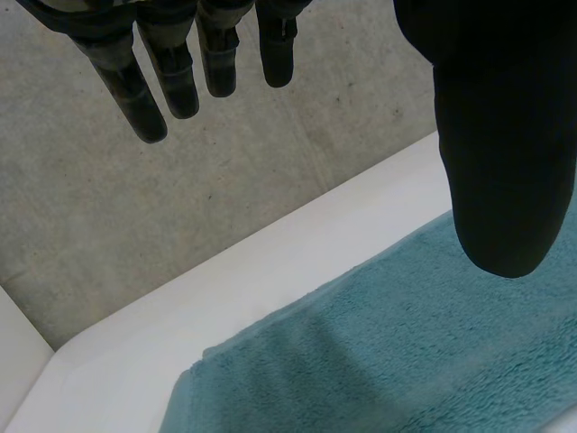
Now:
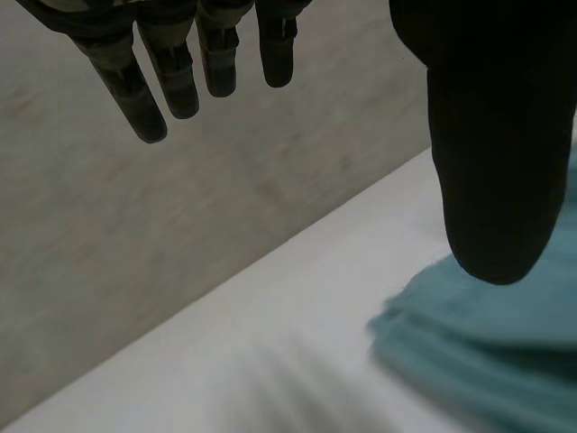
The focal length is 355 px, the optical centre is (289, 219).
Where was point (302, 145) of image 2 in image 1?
[355, 94]
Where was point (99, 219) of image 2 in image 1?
[161, 155]
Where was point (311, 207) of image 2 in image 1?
[359, 157]
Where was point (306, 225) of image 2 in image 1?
[353, 175]
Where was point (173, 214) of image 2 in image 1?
[228, 154]
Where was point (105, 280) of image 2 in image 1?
[165, 213]
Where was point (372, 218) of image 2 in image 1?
[422, 168]
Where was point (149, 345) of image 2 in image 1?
[203, 273]
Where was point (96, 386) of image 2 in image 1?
[157, 303]
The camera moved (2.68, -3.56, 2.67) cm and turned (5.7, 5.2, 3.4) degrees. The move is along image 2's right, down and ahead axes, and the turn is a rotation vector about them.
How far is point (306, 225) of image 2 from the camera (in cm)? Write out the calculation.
Match in image 1: (353, 175)
Lens distortion: small
Corrected for the turn = (353, 175) rotated by (-5.7, -5.2, -3.4) degrees = (318, 208)
Shift in y = 208 - 225 = -17 px
Pixels from centre = 208 - 219 = -11 px
Depth = (focal length * move down - pixels from centre * move ahead) / shift = (355 * (-3.56) - (-11) * 2.67) / (-17) = (-1263.8 - (-29.37)) / (-17) = -1234.43 / (-17) = 72.6 cm
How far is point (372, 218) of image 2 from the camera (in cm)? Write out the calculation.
Match in image 1: (422, 168)
Lens distortion: small
Corrected for the turn = (422, 168) rotated by (-5.7, -5.2, -3.4) degrees = (383, 198)
Shift in y = 198 - 218 = -20 px
Pixels from centre = 198 - 219 = -21 px
Depth = (focal length * move down - pixels from centre * move ahead) / shift = (355 * (-3.56) - (-21) * 2.67) / (-20) = (-1263.8 - (-56.07)) / (-20) = -1207.73 / (-20) = 60.4 cm
